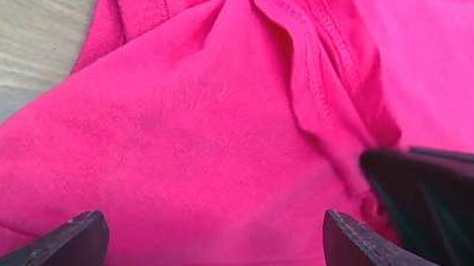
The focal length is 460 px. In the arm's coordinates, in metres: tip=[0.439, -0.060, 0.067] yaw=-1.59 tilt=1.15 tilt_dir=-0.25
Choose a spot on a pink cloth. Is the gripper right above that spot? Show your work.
Pink cloth: at (194, 106)
Going straight down, the gripper lands at: (175, 228)
Gap right in the picture ≈ 0.004 m
Gap up in the picture ≈ 0.050 m
Picture right, in the arm's axes = (cos(yaw), sin(yaw)) = (cos(-1.59), sin(-1.59)) = (-0.019, -1.000)
Picture up, in the arm's axes = (-sin(yaw), cos(yaw)) = (1.000, -0.019)
Move = gap right × picture right + gap up × picture up = 0.004 × (-0.019, -1.000) + 0.050 × (1.000, -0.019) = (0.050, -0.005) m
Target = tip + move = (0.439, -0.060) + (0.050, -0.005) = (0.489, -0.065) m
Length of the move = √(0.050² + (-0.005)²) = 0.050 m
Lined up (within 0.02 m)? 0.050 ≥ 0.02, so no
